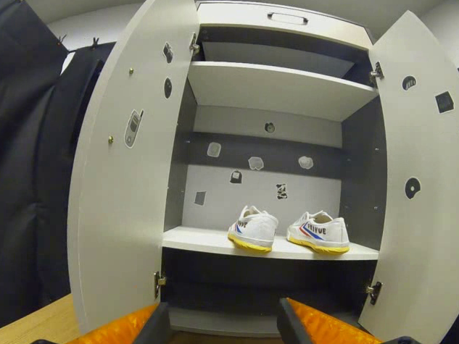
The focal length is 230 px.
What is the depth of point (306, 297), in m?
0.577
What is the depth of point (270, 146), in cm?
70.7
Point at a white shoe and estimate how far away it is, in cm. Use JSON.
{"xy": [251, 232], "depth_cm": 39.6}
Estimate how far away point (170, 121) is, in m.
0.395
